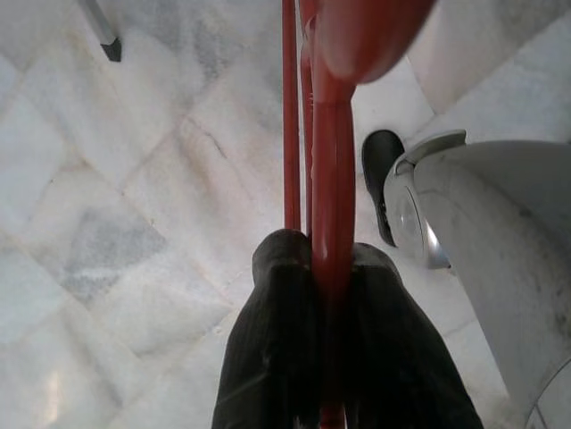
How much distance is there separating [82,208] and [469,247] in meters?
0.723

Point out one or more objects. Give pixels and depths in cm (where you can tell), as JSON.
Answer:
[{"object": "red hanger", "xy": [331, 178]}, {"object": "marble floor", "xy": [134, 178], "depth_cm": 66.9}]

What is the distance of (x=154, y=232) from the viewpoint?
688mm

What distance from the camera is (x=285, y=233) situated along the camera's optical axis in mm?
87

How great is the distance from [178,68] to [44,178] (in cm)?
34.9

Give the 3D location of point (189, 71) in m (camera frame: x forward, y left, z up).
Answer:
(0.609, 0.162, 0.240)

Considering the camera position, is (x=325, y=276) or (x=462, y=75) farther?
(x=462, y=75)

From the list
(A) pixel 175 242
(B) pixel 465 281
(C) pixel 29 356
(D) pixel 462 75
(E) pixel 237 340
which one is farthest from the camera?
(C) pixel 29 356

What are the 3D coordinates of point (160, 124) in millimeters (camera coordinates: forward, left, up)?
(638, 221, 159)

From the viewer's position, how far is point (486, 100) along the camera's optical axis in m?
0.559

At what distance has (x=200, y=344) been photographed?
72.4 centimetres

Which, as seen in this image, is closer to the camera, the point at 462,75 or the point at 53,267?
the point at 462,75

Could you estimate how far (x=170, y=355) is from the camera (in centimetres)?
74.2

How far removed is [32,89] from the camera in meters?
0.658

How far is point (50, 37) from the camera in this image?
2.068ft

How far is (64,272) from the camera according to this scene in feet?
2.453

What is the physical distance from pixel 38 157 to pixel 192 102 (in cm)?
33.0

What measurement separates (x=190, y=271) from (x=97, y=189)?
233 mm
